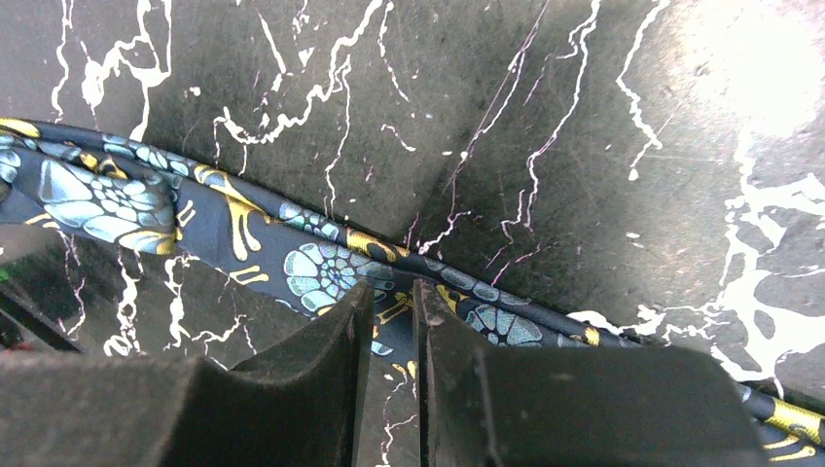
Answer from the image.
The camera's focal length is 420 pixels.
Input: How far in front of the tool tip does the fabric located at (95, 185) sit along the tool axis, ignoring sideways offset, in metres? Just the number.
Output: 0.036
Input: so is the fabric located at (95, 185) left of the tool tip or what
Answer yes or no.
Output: yes
